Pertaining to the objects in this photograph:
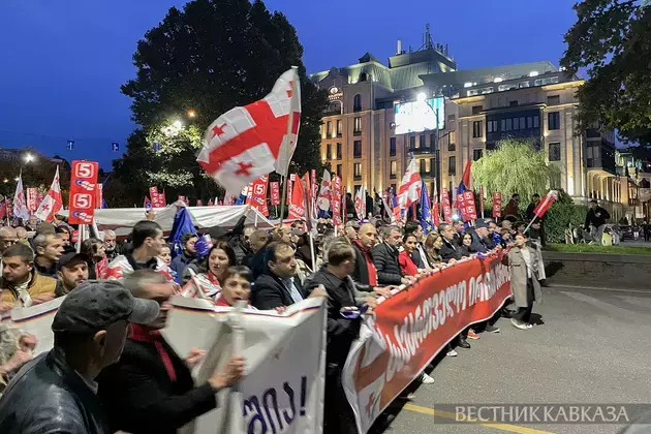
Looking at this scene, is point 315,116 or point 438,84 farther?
point 438,84

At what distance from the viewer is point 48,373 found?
1545mm

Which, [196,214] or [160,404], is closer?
[160,404]

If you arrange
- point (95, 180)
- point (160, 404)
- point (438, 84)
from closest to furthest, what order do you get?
point (160, 404) < point (95, 180) < point (438, 84)

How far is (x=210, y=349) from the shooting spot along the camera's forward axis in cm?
290

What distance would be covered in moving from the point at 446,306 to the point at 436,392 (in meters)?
1.40

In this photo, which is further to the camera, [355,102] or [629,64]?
[355,102]

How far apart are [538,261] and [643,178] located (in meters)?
35.2

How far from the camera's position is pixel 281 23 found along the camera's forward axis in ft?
115

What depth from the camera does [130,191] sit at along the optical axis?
113 feet

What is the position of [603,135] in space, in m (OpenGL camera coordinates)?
(33.58, 9.78, -61.16)

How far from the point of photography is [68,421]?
1.46m

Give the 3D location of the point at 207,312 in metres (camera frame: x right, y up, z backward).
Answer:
(-0.68, -0.55, -2.93)

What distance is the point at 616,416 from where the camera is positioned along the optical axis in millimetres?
4871

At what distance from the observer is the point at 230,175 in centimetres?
565

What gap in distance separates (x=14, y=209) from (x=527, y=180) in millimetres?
35045

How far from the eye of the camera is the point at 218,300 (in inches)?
145

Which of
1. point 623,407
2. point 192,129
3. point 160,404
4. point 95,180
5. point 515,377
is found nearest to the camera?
point 160,404

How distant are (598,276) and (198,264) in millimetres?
12569

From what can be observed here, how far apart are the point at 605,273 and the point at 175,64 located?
28199 mm

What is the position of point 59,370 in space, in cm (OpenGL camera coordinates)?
(-82, -47, -156)

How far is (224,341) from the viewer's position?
288 cm

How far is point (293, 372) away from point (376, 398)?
136cm
